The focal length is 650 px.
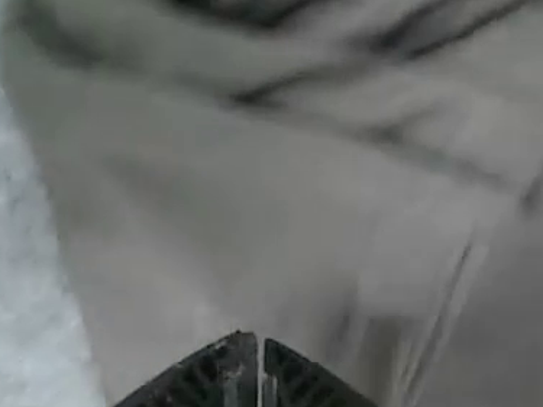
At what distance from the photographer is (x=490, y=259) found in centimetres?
15.7

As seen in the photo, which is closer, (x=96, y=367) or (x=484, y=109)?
(x=484, y=109)

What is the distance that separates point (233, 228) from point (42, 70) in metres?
0.05

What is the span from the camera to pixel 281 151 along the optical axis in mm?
149

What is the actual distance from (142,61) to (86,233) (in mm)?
43

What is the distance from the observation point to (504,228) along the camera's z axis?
15.5 cm

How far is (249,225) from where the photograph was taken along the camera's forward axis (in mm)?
155

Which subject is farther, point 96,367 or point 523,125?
point 96,367

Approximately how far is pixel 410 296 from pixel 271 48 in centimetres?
6.9

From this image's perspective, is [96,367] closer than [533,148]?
No

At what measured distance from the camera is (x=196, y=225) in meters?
0.15

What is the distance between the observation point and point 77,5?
5.50 inches

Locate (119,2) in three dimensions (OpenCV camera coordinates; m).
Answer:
(-0.031, -0.041, 0.139)

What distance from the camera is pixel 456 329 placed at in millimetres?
164

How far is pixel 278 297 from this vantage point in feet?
0.53

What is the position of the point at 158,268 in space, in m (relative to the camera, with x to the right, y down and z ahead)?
(-0.027, 0.016, 0.159)

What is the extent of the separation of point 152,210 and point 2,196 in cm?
3.4

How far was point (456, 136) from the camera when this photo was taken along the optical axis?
0.485 ft

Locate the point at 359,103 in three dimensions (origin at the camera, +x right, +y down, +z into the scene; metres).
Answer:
(0.020, -0.022, 0.145)
